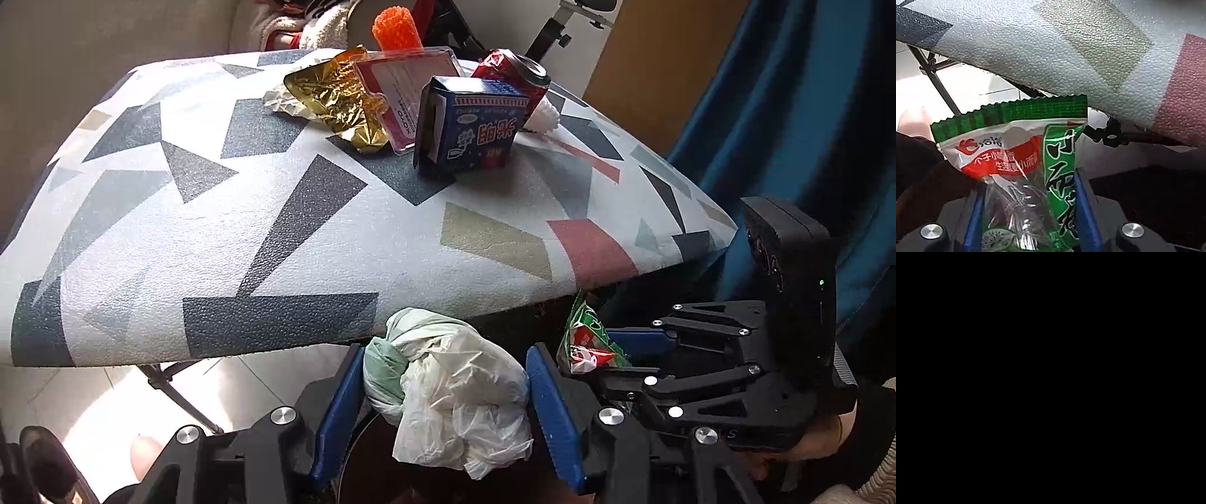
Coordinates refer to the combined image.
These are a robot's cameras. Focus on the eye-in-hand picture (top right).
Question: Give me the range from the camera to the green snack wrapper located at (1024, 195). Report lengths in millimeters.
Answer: 106 mm

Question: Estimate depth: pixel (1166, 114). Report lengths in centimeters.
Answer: 14.0 cm

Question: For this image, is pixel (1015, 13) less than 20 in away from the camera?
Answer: yes

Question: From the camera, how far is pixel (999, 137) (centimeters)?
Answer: 11.5 cm

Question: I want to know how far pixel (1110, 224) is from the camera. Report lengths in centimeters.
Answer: 8.7 cm

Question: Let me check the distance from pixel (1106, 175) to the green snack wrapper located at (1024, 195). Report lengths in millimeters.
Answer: 552 mm

